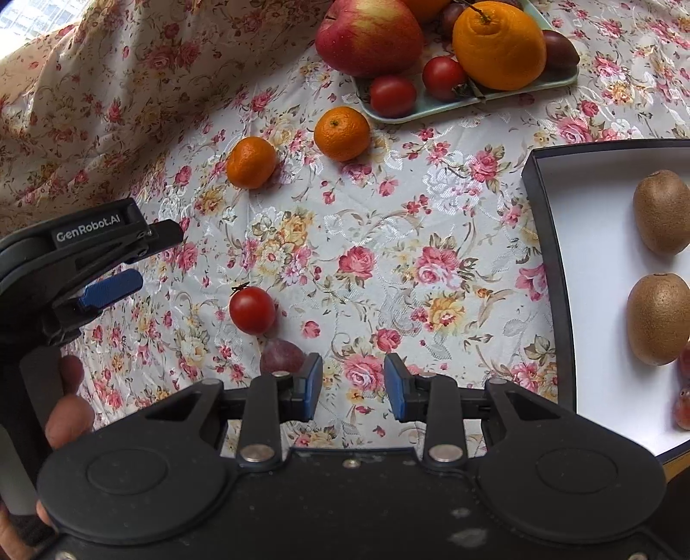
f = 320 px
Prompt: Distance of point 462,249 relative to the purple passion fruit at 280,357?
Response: 13.9 centimeters

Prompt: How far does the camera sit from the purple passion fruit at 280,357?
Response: 20.8 centimeters

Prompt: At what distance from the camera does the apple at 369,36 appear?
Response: 16.2 centimeters

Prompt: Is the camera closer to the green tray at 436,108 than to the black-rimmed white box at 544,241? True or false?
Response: false

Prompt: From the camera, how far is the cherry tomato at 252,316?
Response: 21.8 centimeters

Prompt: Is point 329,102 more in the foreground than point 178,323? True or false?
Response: true

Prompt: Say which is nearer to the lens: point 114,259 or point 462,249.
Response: point 114,259

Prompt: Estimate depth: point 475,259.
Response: 19.7 centimeters

